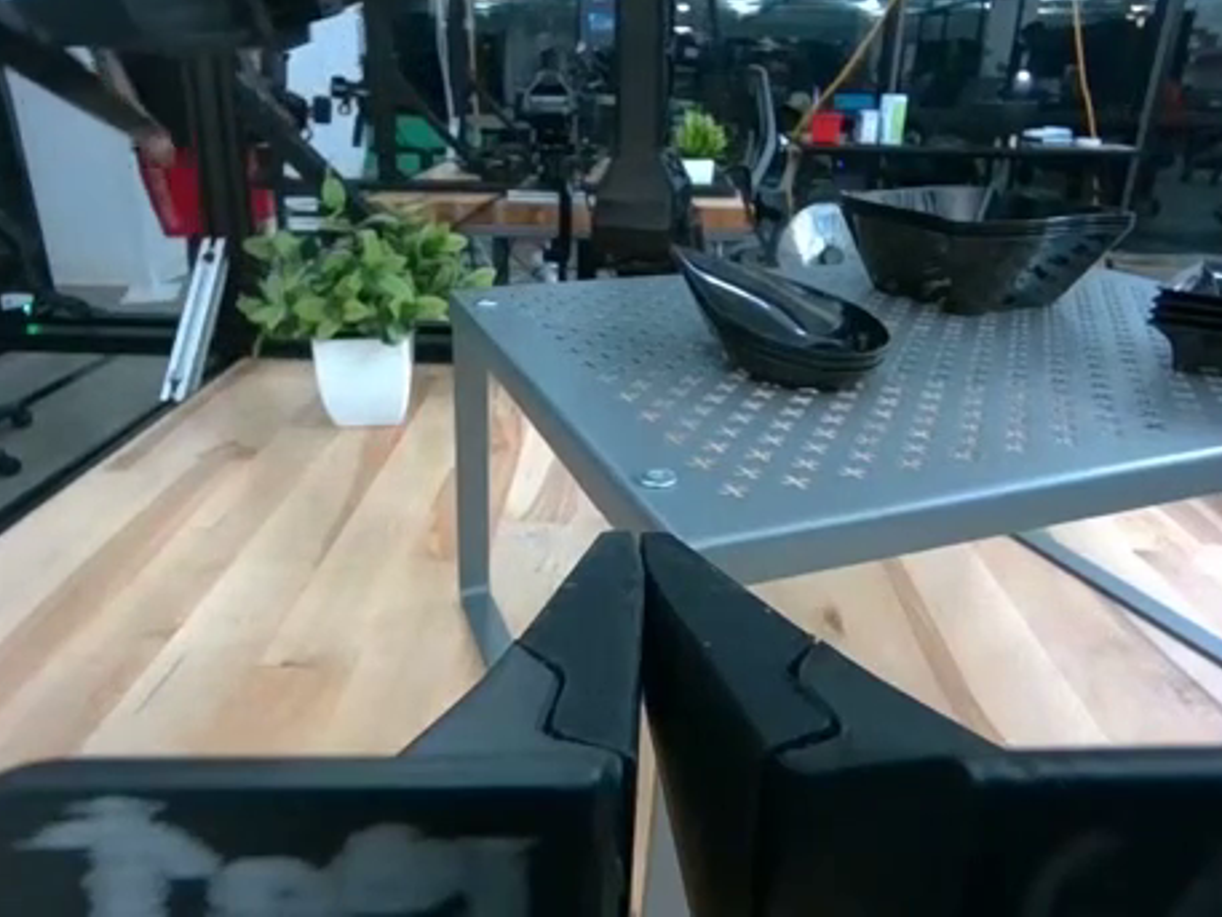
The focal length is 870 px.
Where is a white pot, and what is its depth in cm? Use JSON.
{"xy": [359, 364], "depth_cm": 56.8}
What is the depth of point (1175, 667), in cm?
39.2
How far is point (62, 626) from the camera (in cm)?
39.9
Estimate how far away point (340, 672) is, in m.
0.373
